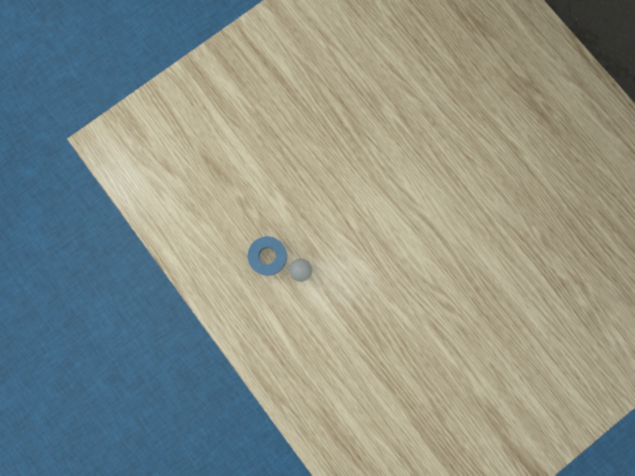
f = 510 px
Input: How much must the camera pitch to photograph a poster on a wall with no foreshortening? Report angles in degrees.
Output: 83 degrees
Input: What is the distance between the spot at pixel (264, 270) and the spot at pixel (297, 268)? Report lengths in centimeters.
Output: 7 centimeters
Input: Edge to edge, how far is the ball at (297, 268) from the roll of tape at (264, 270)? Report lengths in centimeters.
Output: 1 centimeter
